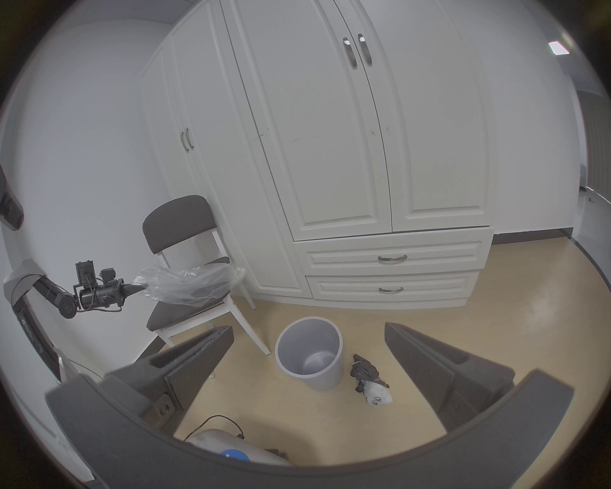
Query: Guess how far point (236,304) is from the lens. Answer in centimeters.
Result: It's 111.4 centimeters away.
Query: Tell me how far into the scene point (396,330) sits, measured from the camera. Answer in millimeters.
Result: Estimated at 78 millimeters.
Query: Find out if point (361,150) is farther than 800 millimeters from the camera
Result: No
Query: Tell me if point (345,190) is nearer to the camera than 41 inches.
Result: Yes
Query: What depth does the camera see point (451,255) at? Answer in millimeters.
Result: It's 484 millimeters away.
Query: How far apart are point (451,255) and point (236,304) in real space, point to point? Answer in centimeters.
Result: About 127.8 centimeters apart.
